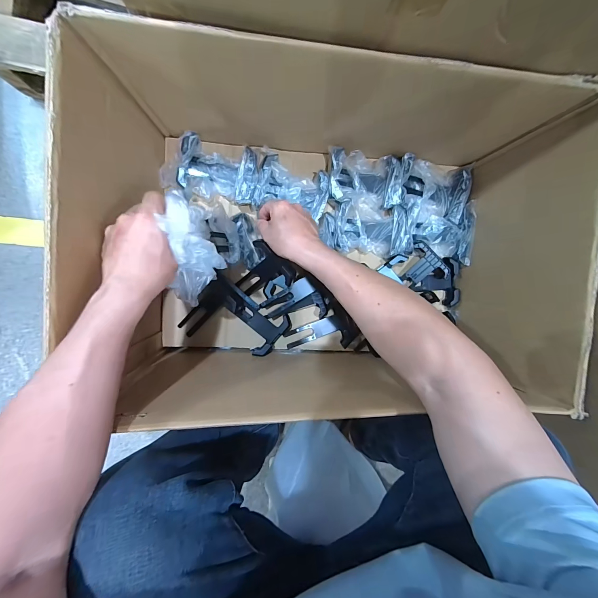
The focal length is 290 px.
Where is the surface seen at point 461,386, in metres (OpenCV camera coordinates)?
(0.145, 0.078, 0.252)

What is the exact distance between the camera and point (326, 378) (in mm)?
418

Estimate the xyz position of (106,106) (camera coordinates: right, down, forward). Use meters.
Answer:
(-0.220, -0.220, 0.331)

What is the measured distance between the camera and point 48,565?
21.5 cm

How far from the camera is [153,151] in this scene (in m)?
0.457

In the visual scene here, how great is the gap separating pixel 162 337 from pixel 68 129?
339 millimetres

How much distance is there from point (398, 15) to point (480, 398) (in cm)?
34.5

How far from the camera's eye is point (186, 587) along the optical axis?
0.250m

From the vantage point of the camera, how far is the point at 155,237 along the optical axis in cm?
31.4

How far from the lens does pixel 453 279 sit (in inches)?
21.39

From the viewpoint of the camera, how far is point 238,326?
20.86 inches

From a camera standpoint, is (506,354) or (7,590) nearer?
(7,590)

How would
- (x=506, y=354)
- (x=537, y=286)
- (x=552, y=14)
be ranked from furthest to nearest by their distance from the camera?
(x=506, y=354) → (x=537, y=286) → (x=552, y=14)

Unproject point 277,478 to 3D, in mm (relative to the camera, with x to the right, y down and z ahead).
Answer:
(-36, 309, 505)

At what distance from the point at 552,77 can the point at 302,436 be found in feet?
1.996

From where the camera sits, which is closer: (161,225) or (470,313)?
(161,225)

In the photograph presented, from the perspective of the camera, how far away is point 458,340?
0.269 metres

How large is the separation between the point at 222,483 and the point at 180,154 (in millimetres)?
472

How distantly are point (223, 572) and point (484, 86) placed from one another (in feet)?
1.865

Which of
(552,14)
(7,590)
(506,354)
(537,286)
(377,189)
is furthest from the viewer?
(377,189)

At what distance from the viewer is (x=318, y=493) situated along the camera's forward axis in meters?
0.497

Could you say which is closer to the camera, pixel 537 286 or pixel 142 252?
pixel 142 252

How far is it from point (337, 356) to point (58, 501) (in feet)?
1.286
